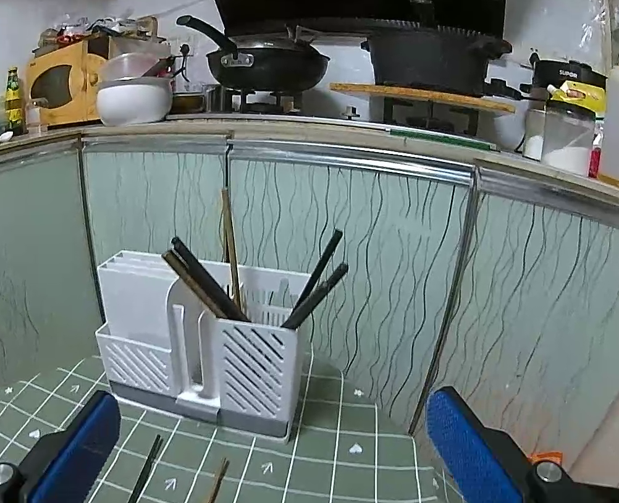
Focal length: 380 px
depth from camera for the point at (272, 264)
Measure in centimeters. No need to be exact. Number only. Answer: 74
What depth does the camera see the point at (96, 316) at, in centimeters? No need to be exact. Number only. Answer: 98
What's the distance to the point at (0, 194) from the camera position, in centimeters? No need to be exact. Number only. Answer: 63
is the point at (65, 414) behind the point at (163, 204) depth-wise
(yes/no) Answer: no
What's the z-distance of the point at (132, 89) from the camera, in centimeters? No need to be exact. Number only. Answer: 73
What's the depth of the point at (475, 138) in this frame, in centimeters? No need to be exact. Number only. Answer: 73
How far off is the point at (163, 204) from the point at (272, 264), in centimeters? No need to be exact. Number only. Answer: 28
